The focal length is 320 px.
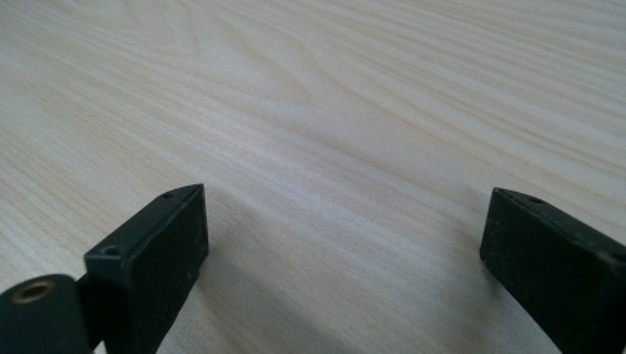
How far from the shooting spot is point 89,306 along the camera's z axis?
0.183ft

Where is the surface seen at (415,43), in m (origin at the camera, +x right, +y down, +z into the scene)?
(0.047, -0.061, 0.147)

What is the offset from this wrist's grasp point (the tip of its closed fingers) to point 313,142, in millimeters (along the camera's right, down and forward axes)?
(-8, -19, 8)

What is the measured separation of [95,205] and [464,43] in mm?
165

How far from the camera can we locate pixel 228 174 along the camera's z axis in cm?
11.4

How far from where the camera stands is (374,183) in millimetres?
112

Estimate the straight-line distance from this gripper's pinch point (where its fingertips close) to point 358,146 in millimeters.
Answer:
21

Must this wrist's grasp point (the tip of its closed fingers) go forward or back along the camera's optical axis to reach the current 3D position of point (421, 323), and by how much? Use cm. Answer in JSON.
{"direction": "back", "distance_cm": 2.1}

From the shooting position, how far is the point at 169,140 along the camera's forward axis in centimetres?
12.0

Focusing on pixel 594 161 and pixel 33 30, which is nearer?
pixel 594 161

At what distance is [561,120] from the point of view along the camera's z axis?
0.126 metres

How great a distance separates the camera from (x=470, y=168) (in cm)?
11.5

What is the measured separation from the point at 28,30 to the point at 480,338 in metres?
0.221

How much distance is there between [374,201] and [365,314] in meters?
0.036

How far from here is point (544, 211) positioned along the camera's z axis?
7.0 centimetres

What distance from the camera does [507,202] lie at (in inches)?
3.01

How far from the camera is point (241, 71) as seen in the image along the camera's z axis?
137 millimetres

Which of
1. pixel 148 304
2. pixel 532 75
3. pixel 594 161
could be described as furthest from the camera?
pixel 532 75

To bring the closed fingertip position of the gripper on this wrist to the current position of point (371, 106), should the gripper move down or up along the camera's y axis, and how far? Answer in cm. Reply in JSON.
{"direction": "up", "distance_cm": 3.5}

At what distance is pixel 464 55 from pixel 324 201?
96 millimetres

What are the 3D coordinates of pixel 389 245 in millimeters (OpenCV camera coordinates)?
(24, 22, 102)

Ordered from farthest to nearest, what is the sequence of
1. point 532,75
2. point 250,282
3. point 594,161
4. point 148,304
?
point 532,75 → point 594,161 → point 250,282 → point 148,304

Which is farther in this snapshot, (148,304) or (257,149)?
(257,149)

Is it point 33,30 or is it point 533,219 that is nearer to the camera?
point 533,219

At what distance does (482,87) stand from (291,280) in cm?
11.0

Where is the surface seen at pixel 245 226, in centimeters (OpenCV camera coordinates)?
(-2.2, 1.6, 10.5)
